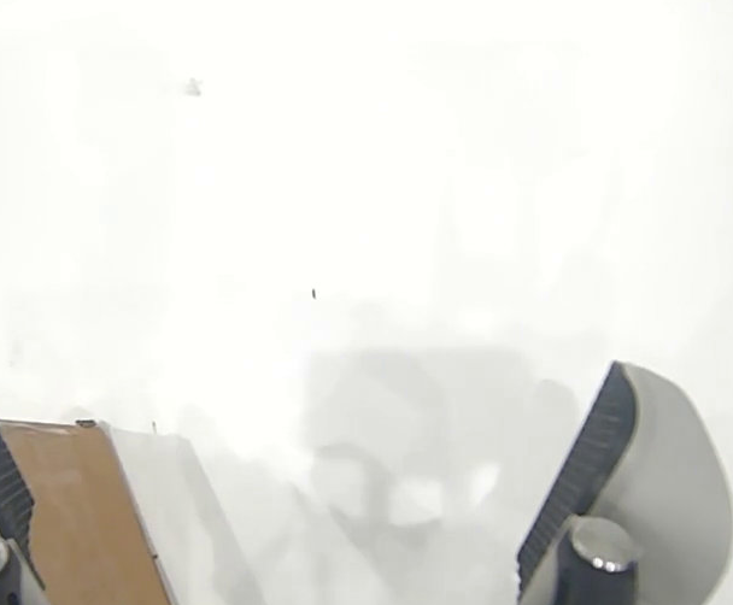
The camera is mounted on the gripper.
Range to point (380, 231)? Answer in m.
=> Estimated at 0.207 meters.
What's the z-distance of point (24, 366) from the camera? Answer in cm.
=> It's about 22.3 centimeters away.
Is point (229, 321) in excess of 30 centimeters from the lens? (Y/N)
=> N
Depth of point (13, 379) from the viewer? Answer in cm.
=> 22.3 centimeters, roughly.
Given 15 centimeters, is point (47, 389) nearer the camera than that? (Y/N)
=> N
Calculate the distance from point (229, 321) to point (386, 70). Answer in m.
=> About 0.106 meters, straight-line.
